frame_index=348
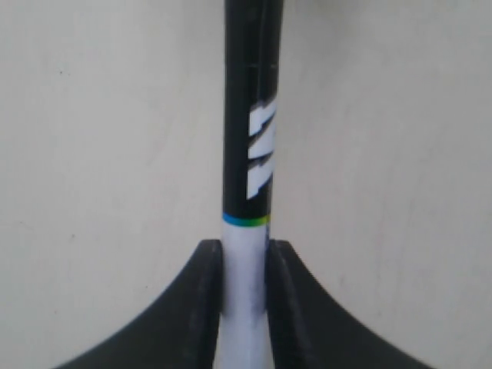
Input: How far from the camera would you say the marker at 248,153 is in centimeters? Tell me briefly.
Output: It's 9.7 centimeters away.
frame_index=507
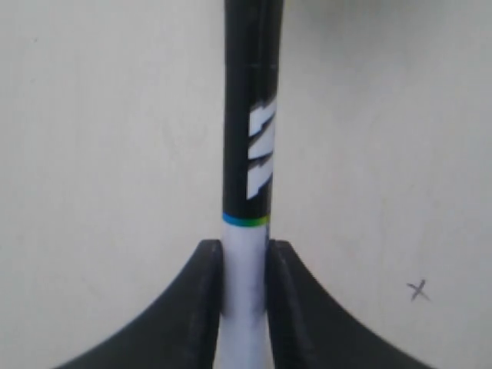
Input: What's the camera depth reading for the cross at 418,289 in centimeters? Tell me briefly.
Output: Roughly 14.3 centimeters from the viewpoint.
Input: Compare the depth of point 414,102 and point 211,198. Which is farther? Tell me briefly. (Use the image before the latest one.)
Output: Point 211,198 is further.
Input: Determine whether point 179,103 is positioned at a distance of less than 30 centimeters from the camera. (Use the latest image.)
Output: Yes.
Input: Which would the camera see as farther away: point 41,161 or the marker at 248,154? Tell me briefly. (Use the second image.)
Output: Farther: point 41,161
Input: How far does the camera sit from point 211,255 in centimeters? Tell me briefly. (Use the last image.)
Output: The depth is 10.2 centimeters.
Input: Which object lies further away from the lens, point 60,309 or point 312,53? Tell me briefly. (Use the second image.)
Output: Point 60,309, it's more distant.
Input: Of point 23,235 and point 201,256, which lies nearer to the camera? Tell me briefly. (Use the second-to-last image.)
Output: The nearer one is point 201,256.
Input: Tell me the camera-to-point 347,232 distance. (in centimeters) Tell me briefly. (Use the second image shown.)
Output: Approximately 15.1 centimeters.
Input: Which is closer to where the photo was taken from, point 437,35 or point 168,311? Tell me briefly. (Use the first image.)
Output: point 168,311
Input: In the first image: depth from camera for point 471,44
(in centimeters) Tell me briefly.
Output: The depth is 11.0 centimeters.
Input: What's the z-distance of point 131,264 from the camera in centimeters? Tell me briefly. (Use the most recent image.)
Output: I'd estimate 20.0 centimeters.
